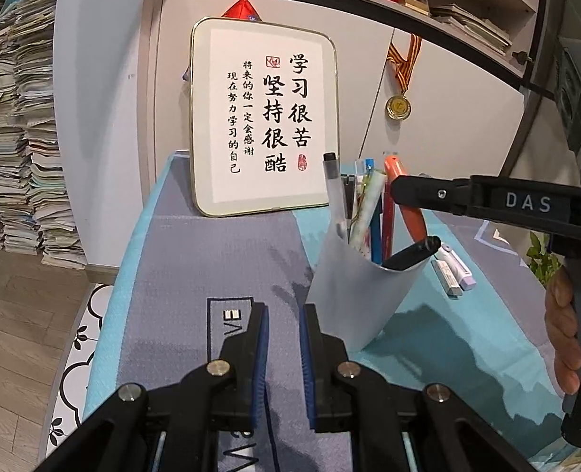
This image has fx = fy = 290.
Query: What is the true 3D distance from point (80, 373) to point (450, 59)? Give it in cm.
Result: 126.4 cm
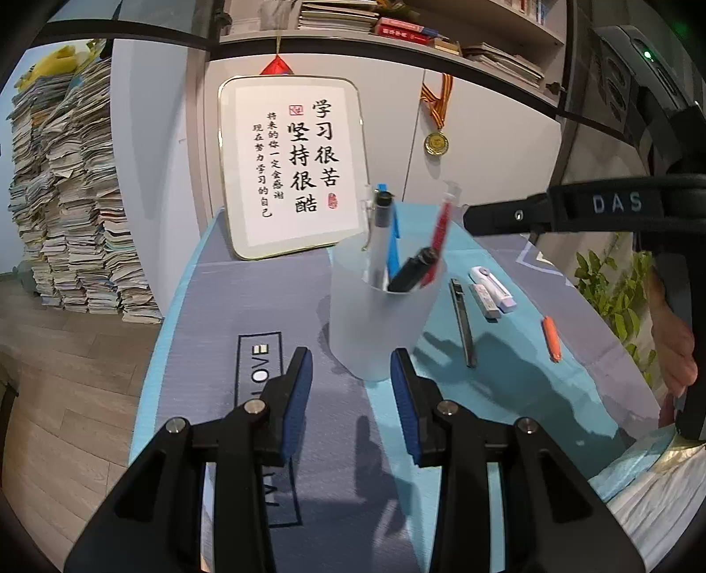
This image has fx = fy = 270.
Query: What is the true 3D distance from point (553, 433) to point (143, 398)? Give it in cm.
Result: 34.3 cm
